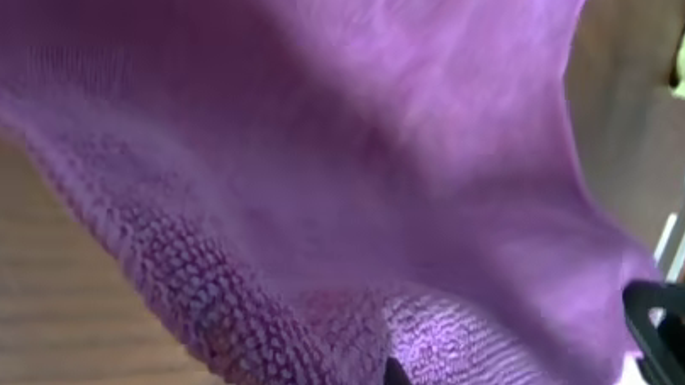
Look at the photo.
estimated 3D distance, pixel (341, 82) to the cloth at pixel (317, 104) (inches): 0.5
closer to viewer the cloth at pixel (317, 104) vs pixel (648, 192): cloth at pixel (317, 104)
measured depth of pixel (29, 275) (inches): 5.3
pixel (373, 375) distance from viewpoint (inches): 3.1
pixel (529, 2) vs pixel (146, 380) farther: pixel (529, 2)
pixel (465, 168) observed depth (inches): 10.0
